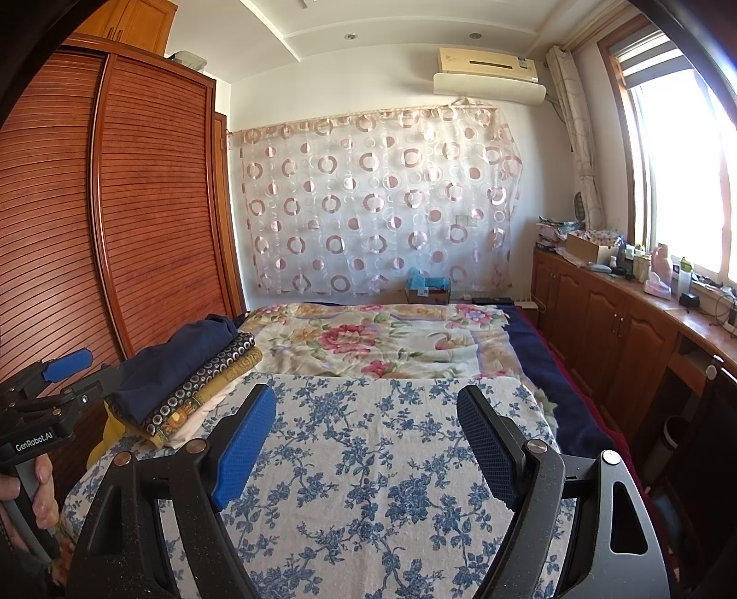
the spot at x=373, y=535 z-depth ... 26.7 cm
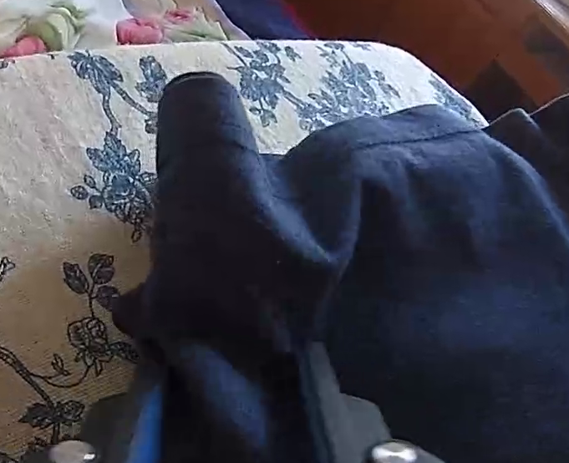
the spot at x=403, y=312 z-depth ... 14.0 cm
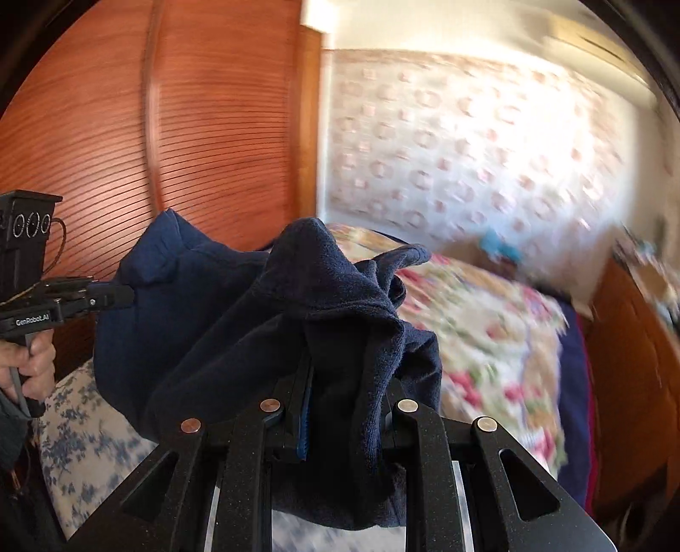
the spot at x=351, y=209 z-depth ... 216.5 cm
